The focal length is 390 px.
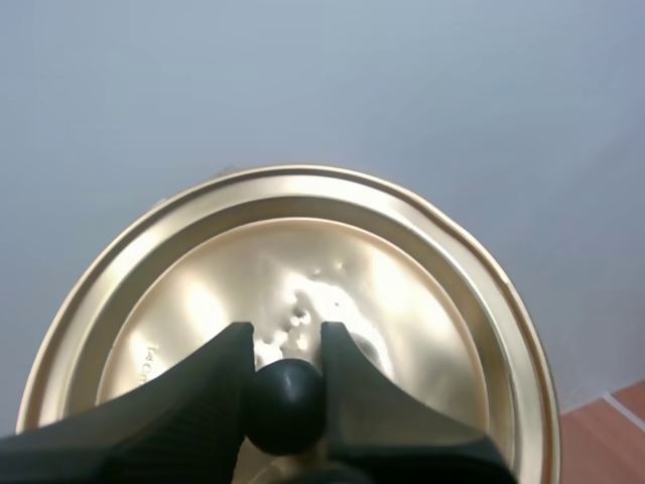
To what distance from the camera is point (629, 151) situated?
367 mm

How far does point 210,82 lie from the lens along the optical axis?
0.790 feet

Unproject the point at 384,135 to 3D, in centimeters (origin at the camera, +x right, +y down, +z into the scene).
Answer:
(4.0, -7.8, 29.0)

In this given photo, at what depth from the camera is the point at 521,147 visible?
0.33m

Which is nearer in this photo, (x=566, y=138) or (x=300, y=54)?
(x=300, y=54)

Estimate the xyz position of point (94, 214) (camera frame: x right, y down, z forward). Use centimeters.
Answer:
(-15.3, -1.7, 25.2)

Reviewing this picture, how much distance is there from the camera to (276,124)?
0.26 metres

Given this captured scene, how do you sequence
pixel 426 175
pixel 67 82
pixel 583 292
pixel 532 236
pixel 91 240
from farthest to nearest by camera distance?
pixel 583 292, pixel 532 236, pixel 426 175, pixel 91 240, pixel 67 82

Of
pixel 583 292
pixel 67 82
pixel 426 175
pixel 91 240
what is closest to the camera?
pixel 67 82

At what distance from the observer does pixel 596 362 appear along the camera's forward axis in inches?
19.90

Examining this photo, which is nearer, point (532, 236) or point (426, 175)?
point (426, 175)

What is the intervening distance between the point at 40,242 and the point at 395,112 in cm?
25.4

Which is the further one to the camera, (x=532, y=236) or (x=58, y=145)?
(x=532, y=236)

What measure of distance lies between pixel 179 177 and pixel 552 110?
0.985ft

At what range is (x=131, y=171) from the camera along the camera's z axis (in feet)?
0.81

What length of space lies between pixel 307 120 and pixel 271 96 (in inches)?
1.15

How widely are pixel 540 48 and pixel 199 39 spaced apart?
0.25 meters

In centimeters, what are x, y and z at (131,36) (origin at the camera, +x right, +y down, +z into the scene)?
(-11.2, -11.5, 21.9)

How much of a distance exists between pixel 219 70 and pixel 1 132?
0.415ft

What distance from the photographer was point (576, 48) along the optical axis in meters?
0.31

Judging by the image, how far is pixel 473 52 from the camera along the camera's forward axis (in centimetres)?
28.4

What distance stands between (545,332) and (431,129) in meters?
0.29

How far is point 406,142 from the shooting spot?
0.30 meters
